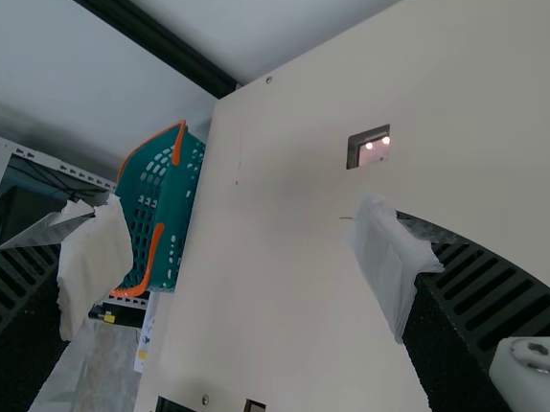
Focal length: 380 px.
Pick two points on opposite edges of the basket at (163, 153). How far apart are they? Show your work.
True span ~ 37.7 cm
Edge pixels: (132, 296), (169, 127)
Span in the image = sqrt((169 - 132)**2 + (296 - 127)**2) = 173 px
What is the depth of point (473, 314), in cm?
7.2
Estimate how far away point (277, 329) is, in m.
0.505
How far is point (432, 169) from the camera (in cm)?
41.4
